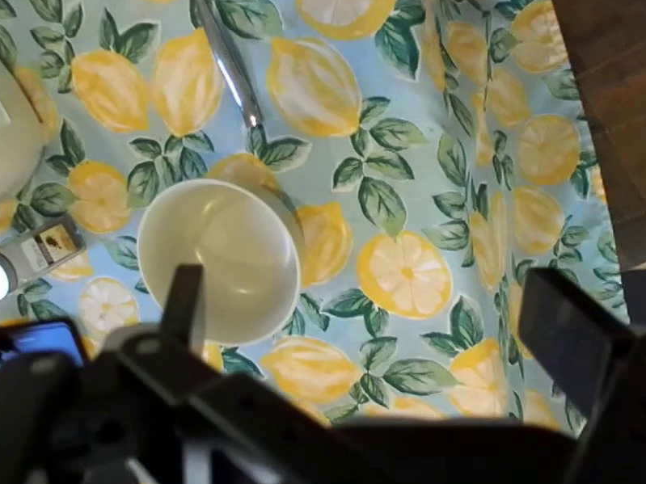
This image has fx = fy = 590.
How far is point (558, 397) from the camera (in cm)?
62.6
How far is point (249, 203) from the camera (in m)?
0.50
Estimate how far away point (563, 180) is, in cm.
66.9
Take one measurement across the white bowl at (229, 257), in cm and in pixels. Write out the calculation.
Physical size ≈ 14.2 cm
Edges: (150, 206), (292, 310)
Size in pixels = sqrt((292 - 150)^2 + (310 - 206)^2) = 176 px
